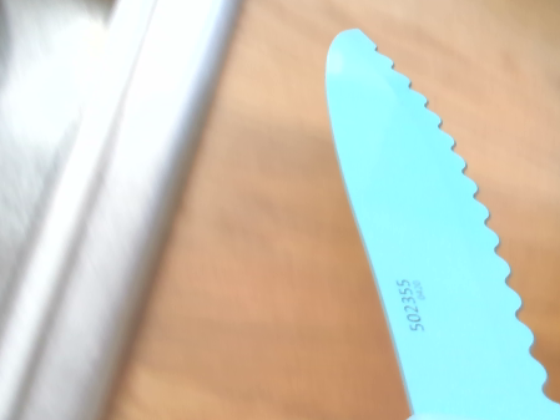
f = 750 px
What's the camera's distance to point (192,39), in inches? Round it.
approximately 11 in
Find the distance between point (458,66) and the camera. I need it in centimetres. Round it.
approximately 30 cm
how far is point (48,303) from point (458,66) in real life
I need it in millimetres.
approximately 179 mm
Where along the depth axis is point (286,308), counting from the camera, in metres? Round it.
approximately 0.28 m
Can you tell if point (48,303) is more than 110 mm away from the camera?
yes
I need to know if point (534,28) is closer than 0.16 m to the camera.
no
